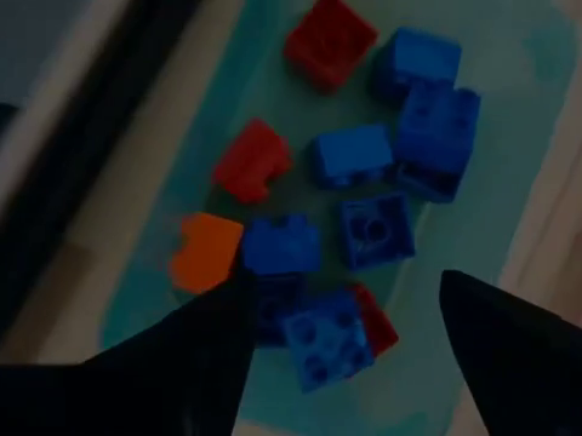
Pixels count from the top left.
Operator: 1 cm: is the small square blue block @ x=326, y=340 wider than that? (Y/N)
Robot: Y.
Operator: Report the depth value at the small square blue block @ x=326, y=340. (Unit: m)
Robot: About 0.156 m.
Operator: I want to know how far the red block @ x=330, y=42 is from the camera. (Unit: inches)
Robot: The camera is 6.9 in from the red block @ x=330, y=42.
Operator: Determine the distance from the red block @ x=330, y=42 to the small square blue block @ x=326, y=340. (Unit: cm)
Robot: My estimate is 12.9 cm.
